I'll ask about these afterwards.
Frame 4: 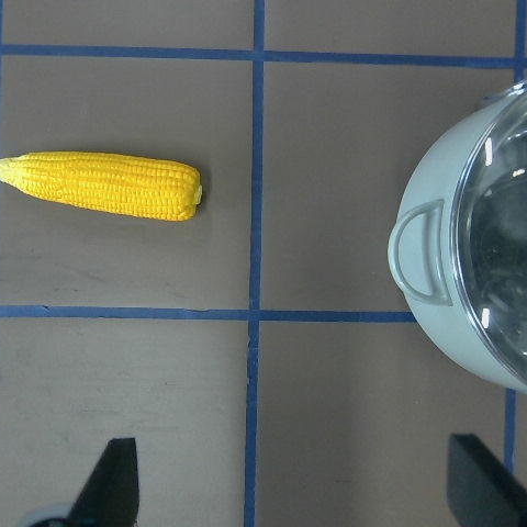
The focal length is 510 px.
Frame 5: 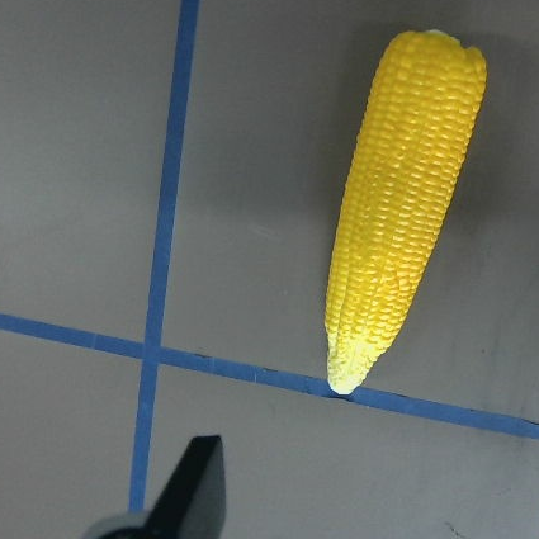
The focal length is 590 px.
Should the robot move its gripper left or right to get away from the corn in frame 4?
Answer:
Right
